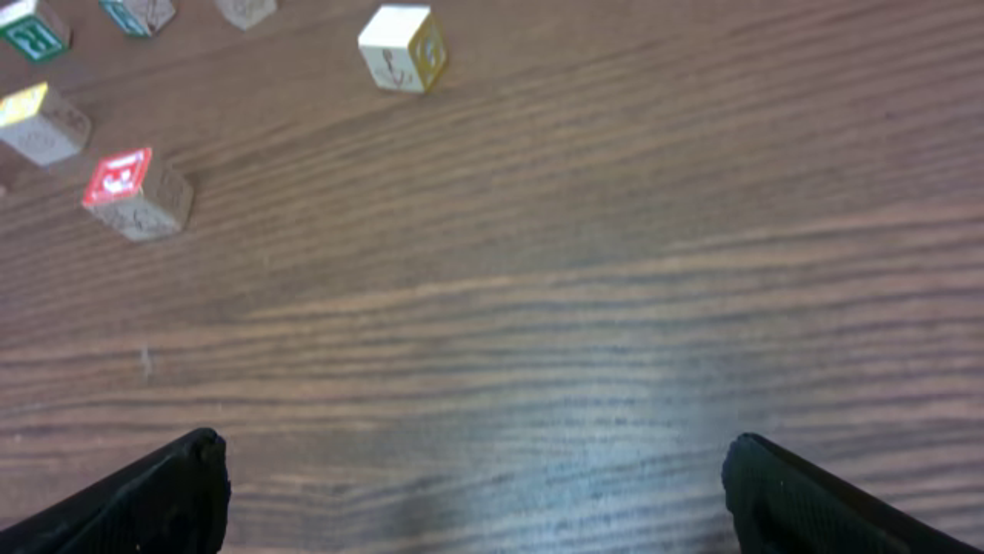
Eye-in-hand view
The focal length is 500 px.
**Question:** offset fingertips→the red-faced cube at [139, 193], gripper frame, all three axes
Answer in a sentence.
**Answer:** Reaching the red-faced cube at [139, 193] means the fingers travel 6.3 inches left, 0.5 inches up and 5.8 inches forward.

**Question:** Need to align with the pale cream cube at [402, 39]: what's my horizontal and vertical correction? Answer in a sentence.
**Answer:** To face the pale cream cube at [402, 39] head-on, the hand should translate 1.7 inches left and 3.0 inches up.

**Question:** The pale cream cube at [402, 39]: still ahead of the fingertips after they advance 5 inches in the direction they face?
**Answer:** yes

